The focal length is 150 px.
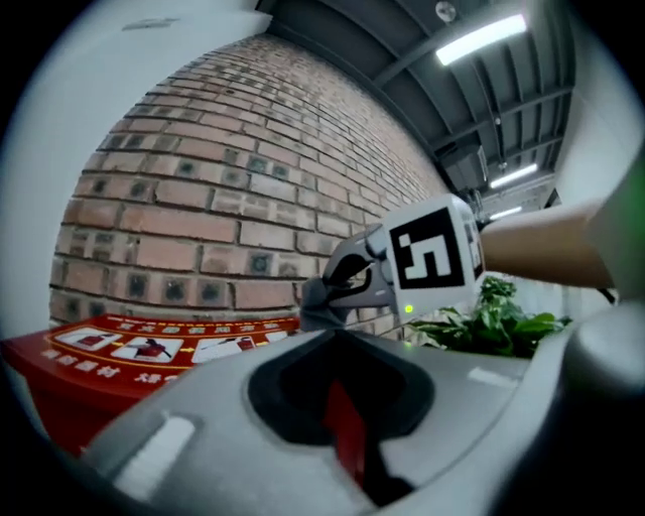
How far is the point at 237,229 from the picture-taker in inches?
10.55

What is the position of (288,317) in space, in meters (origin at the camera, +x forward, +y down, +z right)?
(0.282, 0.122, -0.077)

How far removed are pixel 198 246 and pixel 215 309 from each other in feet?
0.38

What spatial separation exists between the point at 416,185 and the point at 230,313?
1293mm

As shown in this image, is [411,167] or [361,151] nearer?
[361,151]

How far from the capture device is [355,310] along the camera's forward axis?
0.40 m

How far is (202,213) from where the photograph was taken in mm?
231

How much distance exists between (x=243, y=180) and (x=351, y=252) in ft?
0.94

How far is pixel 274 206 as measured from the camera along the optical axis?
32.3 centimetres

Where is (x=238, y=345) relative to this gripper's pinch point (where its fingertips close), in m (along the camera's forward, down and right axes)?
(0.028, 0.044, -0.106)

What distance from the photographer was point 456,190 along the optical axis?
7.926 feet

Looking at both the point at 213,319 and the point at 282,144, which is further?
the point at 282,144

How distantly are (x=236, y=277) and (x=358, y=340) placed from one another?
0.812ft

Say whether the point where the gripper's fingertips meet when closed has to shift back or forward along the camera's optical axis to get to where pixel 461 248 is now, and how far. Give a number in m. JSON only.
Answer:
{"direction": "back", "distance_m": 0.035}

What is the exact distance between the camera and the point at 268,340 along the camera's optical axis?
0.16 metres

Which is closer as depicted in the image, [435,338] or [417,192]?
[435,338]

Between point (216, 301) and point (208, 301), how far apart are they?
0.55 inches

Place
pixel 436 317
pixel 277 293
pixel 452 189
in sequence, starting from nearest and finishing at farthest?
pixel 277 293, pixel 436 317, pixel 452 189

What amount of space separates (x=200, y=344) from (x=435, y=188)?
2128 millimetres

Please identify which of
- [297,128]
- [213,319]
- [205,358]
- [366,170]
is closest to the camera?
[205,358]

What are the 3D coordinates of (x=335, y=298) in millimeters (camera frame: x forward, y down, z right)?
(199, 58, 10)

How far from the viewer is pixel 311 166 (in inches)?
16.17

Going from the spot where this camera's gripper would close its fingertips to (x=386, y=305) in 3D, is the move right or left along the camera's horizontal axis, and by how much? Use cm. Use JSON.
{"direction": "right", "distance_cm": 5.5}

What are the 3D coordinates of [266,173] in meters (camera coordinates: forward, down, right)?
(0.323, -0.197, -0.147)

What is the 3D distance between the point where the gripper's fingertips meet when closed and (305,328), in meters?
0.12

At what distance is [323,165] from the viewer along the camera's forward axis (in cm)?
43.9

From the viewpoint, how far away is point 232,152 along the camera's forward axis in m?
0.28
